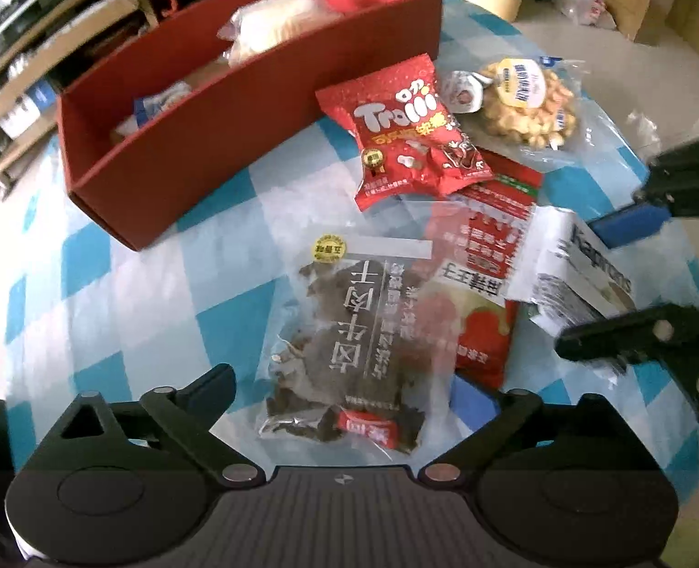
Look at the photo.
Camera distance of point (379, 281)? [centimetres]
16.3
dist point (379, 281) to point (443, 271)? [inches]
1.3
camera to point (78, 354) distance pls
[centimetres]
16.8
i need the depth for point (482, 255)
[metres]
0.164
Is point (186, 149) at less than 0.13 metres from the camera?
No
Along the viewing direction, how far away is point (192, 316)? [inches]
6.8
